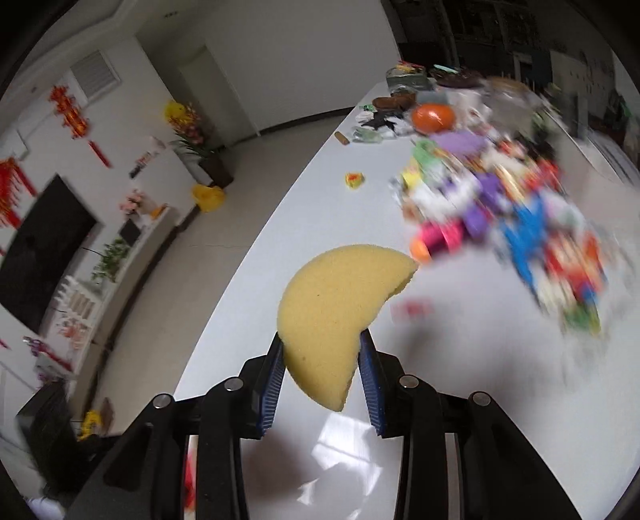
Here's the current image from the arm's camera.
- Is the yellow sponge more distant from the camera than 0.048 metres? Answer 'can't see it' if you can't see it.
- Yep
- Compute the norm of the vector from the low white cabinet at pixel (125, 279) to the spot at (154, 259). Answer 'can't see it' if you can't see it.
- 0.392 metres
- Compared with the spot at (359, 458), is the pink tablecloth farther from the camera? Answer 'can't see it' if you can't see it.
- can't see it
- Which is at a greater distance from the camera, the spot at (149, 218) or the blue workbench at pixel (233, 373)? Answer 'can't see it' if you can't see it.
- can't see it
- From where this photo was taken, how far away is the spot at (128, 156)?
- 1.614 metres
